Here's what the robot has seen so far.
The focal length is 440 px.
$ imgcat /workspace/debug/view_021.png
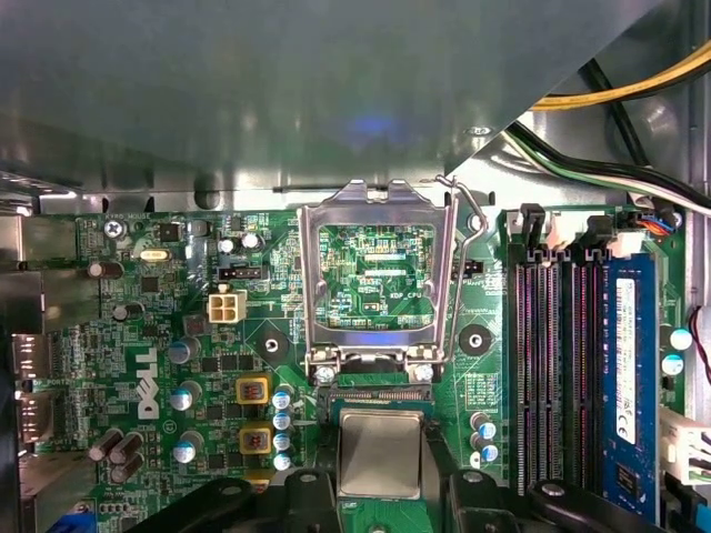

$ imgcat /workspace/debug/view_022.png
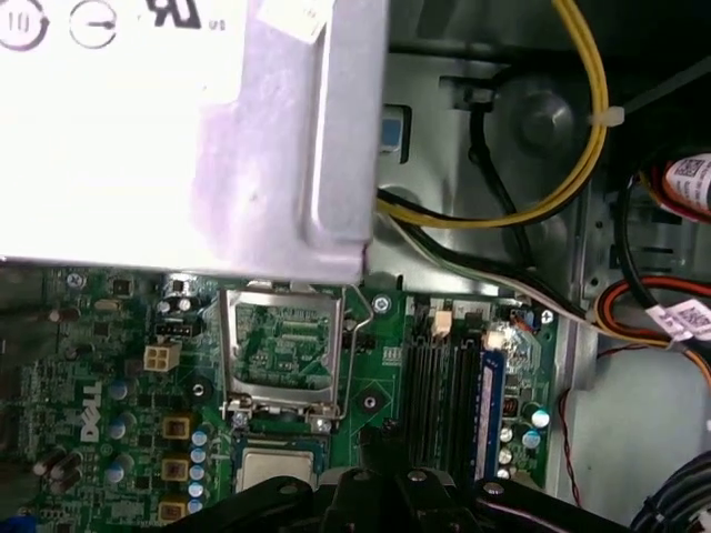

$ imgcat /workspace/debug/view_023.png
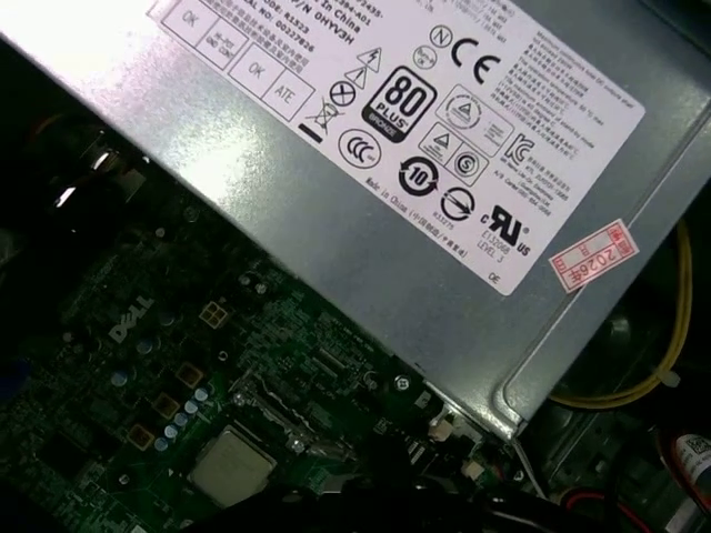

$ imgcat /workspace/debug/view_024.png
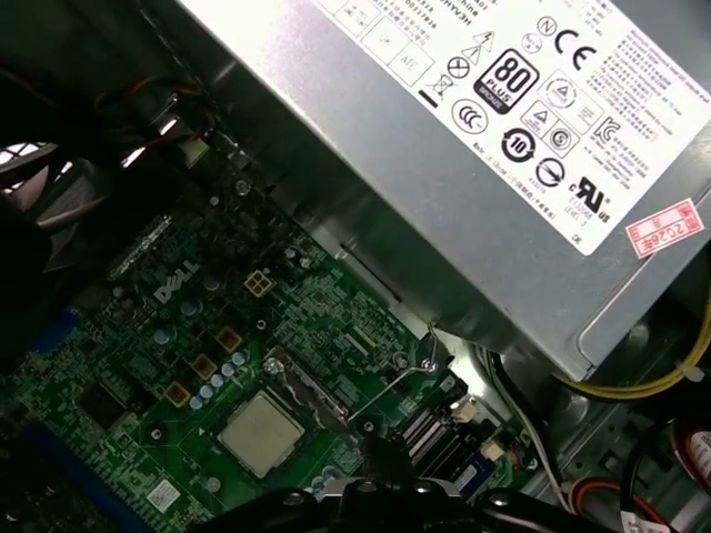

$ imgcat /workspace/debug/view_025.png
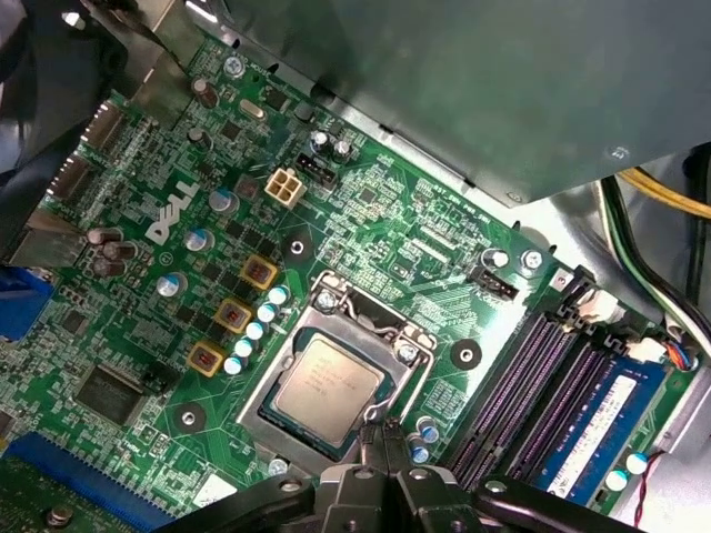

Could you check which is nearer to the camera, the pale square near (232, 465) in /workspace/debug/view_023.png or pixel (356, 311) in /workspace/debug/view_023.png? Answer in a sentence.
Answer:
The closer one is pixel (356, 311) in /workspace/debug/view_023.png.
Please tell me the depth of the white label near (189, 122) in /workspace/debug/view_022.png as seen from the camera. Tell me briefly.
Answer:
Estimated at 5 centimeters.
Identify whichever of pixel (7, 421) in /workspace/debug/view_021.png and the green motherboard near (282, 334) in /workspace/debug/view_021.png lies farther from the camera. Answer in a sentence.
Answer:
The green motherboard near (282, 334) in /workspace/debug/view_021.png lies farther out.
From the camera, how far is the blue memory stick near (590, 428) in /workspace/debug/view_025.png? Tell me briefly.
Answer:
Roughly 15 centimeters.
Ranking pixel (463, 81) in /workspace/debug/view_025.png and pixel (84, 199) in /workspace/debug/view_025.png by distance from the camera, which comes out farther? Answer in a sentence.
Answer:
The more distant is pixel (84, 199) in /workspace/debug/view_025.png.
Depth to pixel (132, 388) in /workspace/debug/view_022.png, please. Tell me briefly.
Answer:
About 19 centimeters from the camera.
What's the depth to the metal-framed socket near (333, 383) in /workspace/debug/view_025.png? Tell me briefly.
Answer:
Estimated at 16 centimeters.
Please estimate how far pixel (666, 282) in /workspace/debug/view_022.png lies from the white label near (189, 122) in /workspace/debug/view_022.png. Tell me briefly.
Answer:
About 16 centimeters.
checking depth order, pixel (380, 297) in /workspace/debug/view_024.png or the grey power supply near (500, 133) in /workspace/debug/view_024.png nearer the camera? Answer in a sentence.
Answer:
Pretty sure it's the grey power supply near (500, 133) in /workspace/debug/view_024.png.
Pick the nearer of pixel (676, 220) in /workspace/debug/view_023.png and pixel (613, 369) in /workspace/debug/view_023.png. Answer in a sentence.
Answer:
Pixel (676, 220) in /workspace/debug/view_023.png is nearer.
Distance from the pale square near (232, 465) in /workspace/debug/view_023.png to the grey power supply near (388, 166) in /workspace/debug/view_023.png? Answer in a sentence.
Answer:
The distance is about 18 centimeters.
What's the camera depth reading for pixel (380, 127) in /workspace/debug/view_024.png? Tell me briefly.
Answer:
About 9 centimeters from the camera.
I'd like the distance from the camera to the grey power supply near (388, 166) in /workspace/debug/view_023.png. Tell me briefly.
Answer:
Roughly 8 centimeters.
